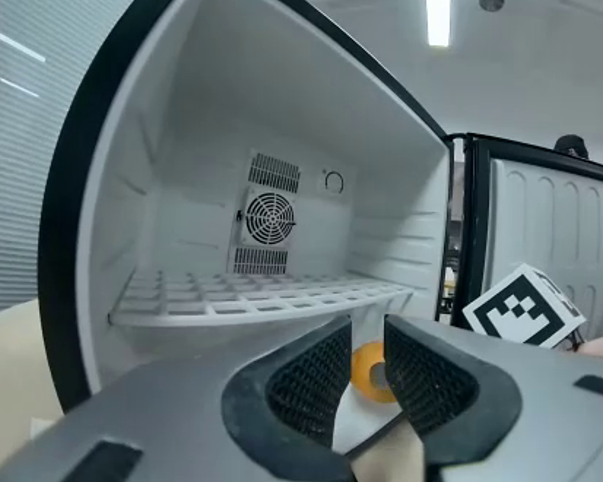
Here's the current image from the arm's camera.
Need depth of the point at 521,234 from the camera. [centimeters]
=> 22.4
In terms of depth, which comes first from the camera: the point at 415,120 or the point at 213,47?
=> point at 213,47
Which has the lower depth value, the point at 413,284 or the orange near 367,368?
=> orange near 367,368
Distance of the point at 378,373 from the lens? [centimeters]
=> 21.9
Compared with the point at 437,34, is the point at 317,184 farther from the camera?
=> no
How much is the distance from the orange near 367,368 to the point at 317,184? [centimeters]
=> 30.3
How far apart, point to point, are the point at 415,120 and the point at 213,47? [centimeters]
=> 23.3
